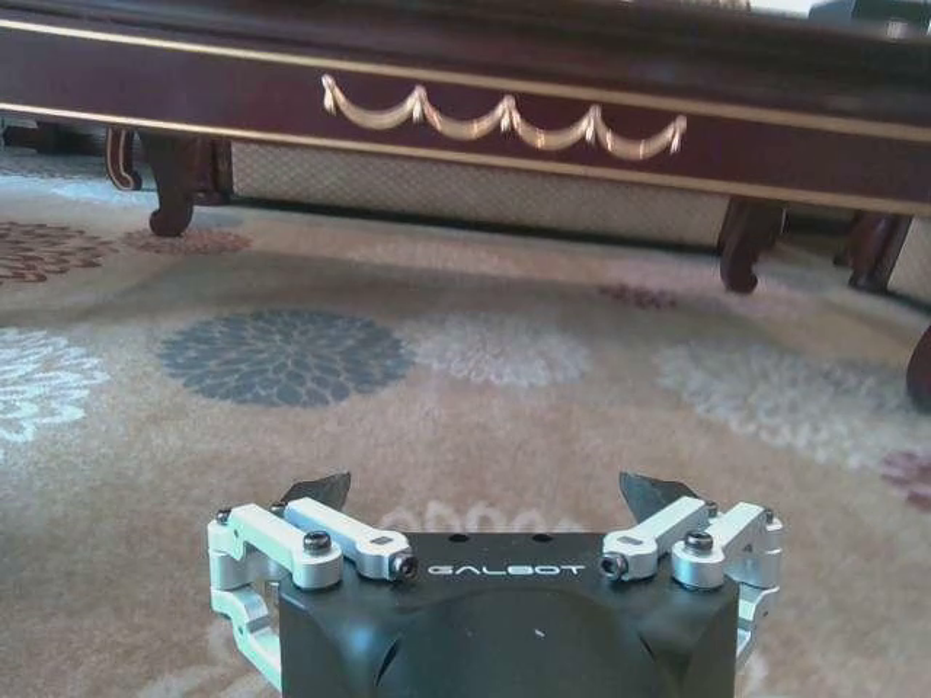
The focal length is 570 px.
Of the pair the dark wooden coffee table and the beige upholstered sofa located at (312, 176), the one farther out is the beige upholstered sofa.
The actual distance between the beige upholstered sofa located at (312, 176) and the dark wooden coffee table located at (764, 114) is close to 142.7 centimetres.
